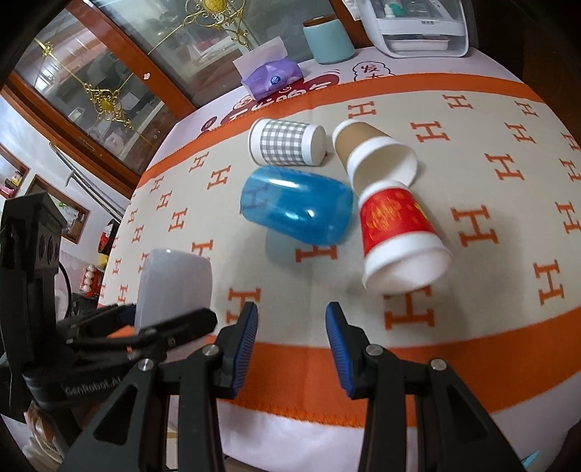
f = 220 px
If a gripper meant to grasp the leftmost of the red paper cup at (406,256) or the blue plastic cup at (305,207) in the image slipped onto the other one, which did it end up grasping?

the red paper cup

Hooking the red paper cup at (406,256) and towing it leftward across the picture would take it which way, away from the centre or toward the centre?

toward the centre

Would the red paper cup at (406,256) need a longer hook than the blue plastic cup at (305,207) to pull it in to the camera?

no

